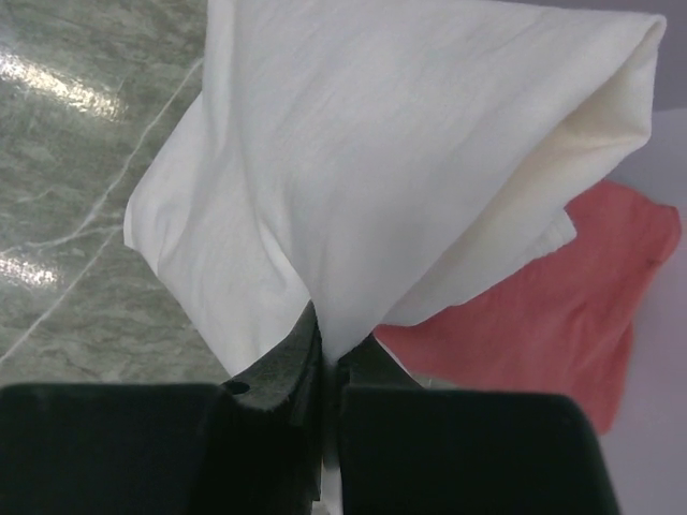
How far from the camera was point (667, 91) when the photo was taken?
383 mm

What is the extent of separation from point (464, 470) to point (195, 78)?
347mm

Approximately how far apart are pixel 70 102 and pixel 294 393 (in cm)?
32.3

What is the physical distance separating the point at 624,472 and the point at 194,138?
0.411 metres

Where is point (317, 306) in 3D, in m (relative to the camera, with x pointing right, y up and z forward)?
(-0.010, -0.015, 0.128)

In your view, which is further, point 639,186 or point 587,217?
point 639,186

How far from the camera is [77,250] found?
319mm

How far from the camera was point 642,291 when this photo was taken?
35.9cm

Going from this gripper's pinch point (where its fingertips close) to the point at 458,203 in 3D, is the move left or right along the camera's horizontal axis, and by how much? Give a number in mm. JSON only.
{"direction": "right", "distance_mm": 36}

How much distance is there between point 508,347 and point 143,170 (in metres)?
0.312

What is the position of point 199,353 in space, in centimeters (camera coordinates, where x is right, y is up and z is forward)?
(-13.3, -8.6, 36.6)

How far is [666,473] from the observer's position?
313mm

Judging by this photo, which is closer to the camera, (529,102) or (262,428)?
(262,428)

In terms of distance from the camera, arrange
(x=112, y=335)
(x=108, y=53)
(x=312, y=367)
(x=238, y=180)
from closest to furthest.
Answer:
(x=312, y=367)
(x=238, y=180)
(x=108, y=53)
(x=112, y=335)

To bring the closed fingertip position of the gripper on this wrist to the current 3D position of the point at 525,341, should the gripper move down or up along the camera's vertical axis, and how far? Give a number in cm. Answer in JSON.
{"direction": "down", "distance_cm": 5.0}

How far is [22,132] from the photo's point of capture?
11.48 inches

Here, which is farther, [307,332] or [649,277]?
[649,277]

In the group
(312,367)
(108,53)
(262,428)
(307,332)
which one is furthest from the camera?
(108,53)

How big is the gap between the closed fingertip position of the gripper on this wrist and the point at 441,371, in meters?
0.199

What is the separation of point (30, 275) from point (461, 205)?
33.4 cm

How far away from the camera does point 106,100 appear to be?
303 millimetres

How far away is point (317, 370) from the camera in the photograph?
88mm

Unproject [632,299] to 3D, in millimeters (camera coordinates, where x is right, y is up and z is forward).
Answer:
(240, -38, 357)

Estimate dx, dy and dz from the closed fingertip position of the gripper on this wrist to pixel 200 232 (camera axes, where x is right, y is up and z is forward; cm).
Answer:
(-8.0, 3.1, 8.7)

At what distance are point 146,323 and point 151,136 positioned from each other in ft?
0.492

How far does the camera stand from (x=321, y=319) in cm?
11.8

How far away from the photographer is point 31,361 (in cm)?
32.7
